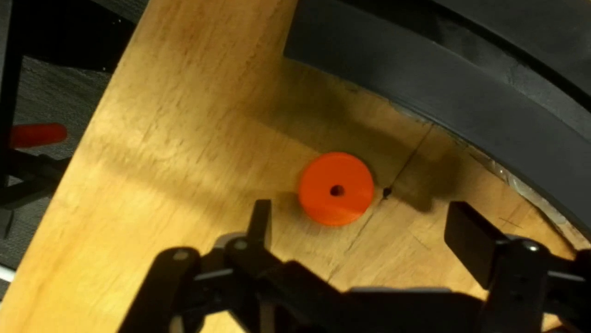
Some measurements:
1. To guard the orange coin at pixel (336, 203) against a sideways collision with the curved black track, on which side of the orange coin at pixel (336, 203) should a bumper go, right or left?
Right.
2. Assuming x increases rightward, does the curved black track have a smaller x-coordinate than the image's centre pixel?
No.
3. If the photo is cropped starting at the upper edge, would the orange coin at pixel (336, 203) be removed before the curved black track?
No.
